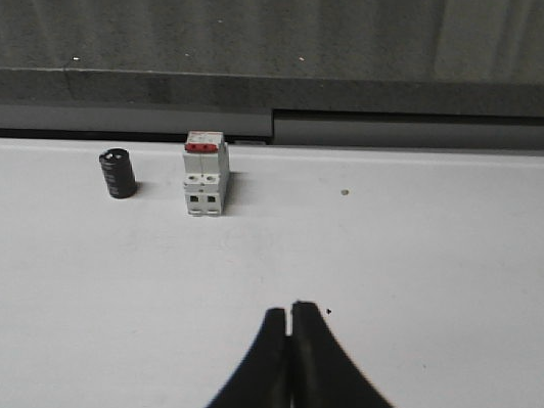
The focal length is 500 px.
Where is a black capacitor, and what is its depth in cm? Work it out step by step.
Pixel: (117, 165)
Opposite edges: (111, 148), (124, 198)
Span in the image = √((124 - 111)² + (198 - 148)²) = 52 px
Real span ≈ 5.3 cm
Distance from the camera = focal length × real span / span in the image = 500 × 5.3 / 52 = 51.0 cm
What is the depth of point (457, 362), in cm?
39.0
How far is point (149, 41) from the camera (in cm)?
61.6
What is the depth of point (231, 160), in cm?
59.9
